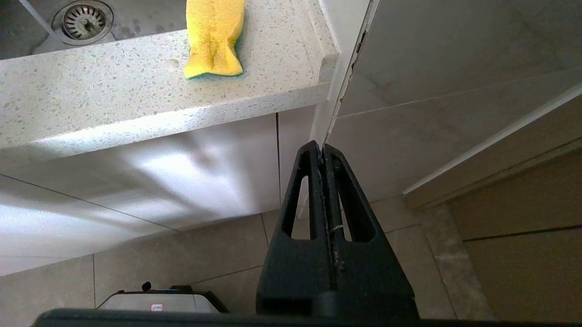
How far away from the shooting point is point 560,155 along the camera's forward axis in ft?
2.087

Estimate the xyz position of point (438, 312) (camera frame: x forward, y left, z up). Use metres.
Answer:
(1.105, -0.556, -0.564)

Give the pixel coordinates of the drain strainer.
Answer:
[83,21]

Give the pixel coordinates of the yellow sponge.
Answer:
[213, 36]

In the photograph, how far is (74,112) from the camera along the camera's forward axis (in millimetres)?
294

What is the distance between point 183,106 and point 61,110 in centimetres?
12.5

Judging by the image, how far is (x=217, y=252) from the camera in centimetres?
113.0

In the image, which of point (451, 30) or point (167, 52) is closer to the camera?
point (451, 30)

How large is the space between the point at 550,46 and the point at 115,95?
46.8 centimetres

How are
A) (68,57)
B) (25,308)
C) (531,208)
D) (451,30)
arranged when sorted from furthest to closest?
(25,308), (531,208), (68,57), (451,30)

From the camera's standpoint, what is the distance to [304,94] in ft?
1.047

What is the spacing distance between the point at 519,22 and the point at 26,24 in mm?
858

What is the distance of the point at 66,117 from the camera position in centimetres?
29.2

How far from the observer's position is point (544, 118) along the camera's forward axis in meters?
0.562

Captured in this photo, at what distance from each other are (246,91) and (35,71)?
226mm

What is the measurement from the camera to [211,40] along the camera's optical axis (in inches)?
11.76

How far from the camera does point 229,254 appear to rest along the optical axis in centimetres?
113.0

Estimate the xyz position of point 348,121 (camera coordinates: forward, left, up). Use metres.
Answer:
(0.388, -0.074, 0.057)

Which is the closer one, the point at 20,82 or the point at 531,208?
the point at 20,82
